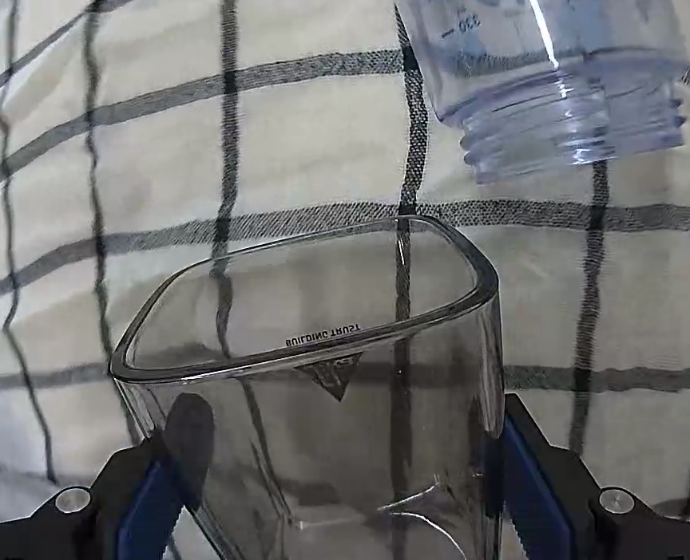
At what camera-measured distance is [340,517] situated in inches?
3.51

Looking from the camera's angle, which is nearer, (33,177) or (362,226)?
(362,226)

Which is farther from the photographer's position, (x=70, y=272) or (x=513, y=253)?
(x=70, y=272)

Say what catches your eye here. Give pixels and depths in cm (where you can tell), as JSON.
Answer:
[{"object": "clear square cup", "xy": [328, 430]}, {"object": "checked cloth", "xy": [256, 143], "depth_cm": 15.6}]

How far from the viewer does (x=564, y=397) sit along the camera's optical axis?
0.145 m

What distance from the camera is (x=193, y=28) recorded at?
155mm

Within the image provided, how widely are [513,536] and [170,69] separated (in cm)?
21.1

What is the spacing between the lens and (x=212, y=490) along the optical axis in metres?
0.088

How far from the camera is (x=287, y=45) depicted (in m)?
0.149

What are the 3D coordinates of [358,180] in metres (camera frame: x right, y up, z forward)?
(0.004, 0.031, 0.150)

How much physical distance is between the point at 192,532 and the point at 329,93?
0.601 feet

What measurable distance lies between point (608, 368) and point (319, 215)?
106mm

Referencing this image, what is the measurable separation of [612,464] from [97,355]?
0.202 meters

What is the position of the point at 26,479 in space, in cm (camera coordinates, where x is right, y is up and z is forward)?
(-16.7, -10.6, 20.4)

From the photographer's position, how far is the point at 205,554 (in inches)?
7.34

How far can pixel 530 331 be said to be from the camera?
14.5 cm

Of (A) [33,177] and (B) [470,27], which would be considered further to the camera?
(A) [33,177]

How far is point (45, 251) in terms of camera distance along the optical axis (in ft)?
0.602
